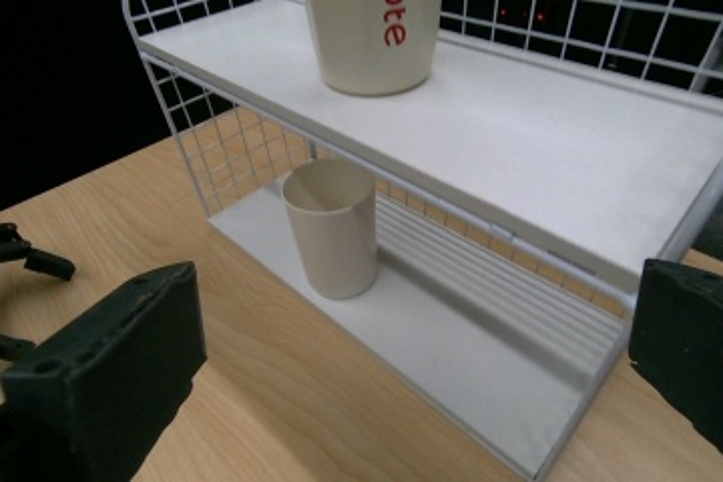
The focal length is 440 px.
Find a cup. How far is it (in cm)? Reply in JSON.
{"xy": [330, 229], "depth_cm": 32.1}
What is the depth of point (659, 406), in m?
0.313
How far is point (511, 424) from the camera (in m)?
0.295
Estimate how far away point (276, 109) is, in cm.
25.9
